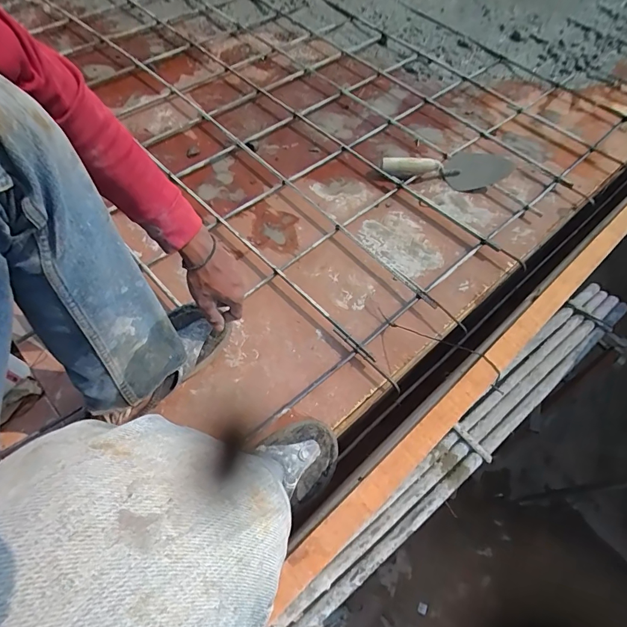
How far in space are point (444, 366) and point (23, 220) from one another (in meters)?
0.638

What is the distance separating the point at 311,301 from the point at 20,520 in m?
0.641

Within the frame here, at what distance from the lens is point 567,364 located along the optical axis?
2.261 metres

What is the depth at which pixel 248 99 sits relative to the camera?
103.9 cm

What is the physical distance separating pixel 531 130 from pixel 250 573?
1257 mm

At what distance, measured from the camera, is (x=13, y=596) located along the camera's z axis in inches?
4.39

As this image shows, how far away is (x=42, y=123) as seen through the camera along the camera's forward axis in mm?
304

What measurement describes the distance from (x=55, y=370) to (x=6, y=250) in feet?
1.382

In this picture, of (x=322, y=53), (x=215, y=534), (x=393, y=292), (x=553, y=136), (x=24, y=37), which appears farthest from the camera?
(x=322, y=53)

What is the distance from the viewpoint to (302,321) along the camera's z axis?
29.67 inches

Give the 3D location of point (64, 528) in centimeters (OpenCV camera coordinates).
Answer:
(-7.6, 6.5, 12.1)

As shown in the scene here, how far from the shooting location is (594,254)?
693 mm

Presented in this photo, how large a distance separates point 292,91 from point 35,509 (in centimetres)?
118.5

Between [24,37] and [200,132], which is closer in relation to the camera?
[24,37]

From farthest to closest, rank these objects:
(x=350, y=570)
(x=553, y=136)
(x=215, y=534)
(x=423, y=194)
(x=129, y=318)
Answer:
1. (x=350, y=570)
2. (x=553, y=136)
3. (x=423, y=194)
4. (x=129, y=318)
5. (x=215, y=534)

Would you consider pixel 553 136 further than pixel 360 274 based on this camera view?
Yes

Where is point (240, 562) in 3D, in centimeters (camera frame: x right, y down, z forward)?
(-2.7, 9.2, 14.7)

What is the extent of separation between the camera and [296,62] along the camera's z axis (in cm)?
113.8

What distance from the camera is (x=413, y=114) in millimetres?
1046

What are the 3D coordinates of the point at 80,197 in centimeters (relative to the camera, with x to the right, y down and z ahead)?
(-20.8, -10.4, 35.6)

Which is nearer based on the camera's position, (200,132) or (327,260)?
(327,260)

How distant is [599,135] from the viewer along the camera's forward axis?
106.7cm

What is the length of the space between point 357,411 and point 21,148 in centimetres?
56.4
